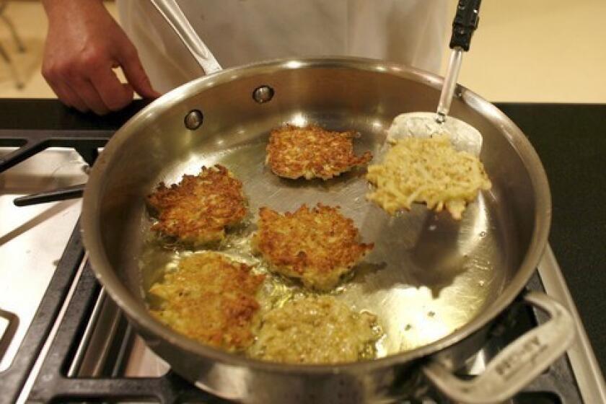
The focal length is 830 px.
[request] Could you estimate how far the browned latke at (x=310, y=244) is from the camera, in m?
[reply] 0.600 m.
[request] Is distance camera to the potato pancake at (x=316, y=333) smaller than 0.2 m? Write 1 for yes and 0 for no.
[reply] 0
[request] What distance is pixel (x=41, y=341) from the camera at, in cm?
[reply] 53.2 cm.
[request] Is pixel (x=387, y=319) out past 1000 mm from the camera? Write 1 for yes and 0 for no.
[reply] 0
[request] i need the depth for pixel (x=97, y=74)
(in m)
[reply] Somewhere near 0.671 m.
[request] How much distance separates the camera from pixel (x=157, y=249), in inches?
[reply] That's 24.2 in.
